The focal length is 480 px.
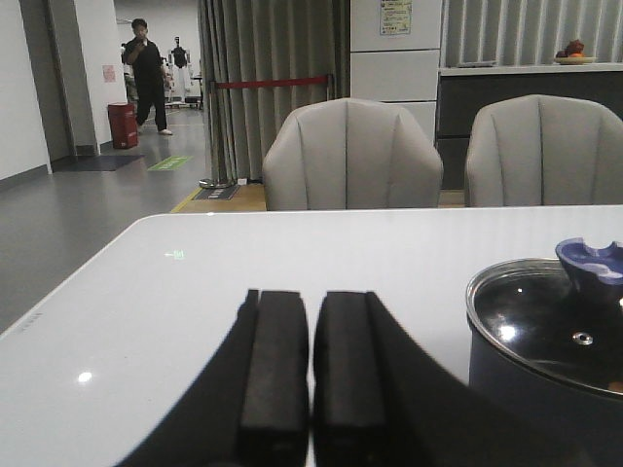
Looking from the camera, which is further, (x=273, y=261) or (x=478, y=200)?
(x=478, y=200)

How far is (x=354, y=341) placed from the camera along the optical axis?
9.2 cm

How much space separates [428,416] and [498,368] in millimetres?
270

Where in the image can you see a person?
(148, 73)

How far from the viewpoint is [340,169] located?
53.11 inches

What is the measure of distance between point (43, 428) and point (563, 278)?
0.416 meters

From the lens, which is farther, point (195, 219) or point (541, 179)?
point (541, 179)

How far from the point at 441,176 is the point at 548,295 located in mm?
914

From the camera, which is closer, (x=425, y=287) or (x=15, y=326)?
(x=15, y=326)

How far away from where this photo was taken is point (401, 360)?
0.081 m

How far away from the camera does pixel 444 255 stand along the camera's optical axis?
0.679 metres

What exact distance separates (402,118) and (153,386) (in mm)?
1057

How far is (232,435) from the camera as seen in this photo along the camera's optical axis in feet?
0.212

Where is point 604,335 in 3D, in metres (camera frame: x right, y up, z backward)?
(0.180, -0.076, -0.296)

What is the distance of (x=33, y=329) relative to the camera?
502mm

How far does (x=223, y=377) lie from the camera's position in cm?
7.8

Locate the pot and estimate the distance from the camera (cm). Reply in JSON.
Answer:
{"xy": [515, 389], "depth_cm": 29.8}

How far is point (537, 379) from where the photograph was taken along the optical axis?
0.282 metres

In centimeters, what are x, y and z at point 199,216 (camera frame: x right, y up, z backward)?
(-20.6, -0.8, -86.7)
